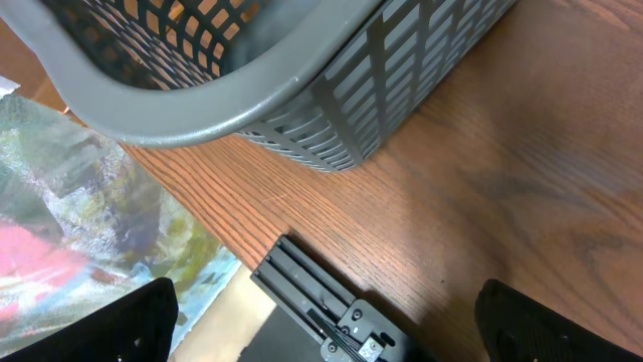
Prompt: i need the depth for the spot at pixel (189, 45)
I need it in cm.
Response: 38.5 centimetres

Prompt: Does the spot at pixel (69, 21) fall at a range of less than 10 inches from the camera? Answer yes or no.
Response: yes

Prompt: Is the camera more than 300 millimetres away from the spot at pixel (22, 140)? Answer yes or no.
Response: yes

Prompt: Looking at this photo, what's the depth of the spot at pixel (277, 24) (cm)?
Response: 42.5 centimetres

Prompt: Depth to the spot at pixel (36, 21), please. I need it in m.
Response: 0.153 metres

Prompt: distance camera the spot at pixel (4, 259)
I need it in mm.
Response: 486 millimetres

